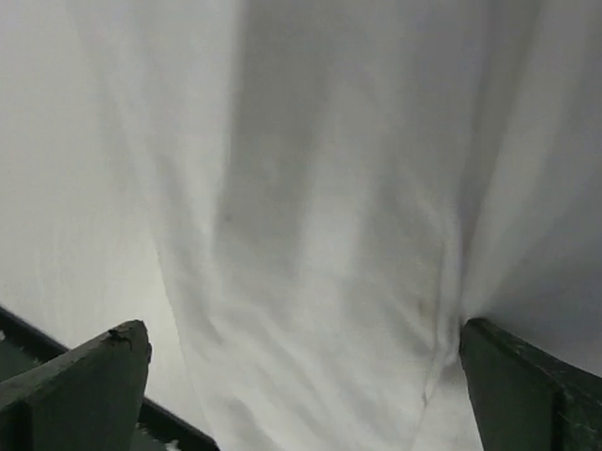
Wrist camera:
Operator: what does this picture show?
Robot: a blurry close-up of pale, folded fabric with two dark gripper fingers reaching in from the bottom corners.
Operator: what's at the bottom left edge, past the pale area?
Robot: there's a dark greenish area with a black strip along its edge.
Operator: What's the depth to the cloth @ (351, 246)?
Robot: Roughly 15.6 cm from the viewpoint.
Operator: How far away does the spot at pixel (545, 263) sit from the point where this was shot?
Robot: About 13.1 cm.
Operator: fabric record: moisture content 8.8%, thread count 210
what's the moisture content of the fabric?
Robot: the fabric's moisture content is 8.8%.
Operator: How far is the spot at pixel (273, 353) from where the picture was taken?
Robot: 18.8 cm or so.
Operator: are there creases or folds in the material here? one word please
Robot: yes
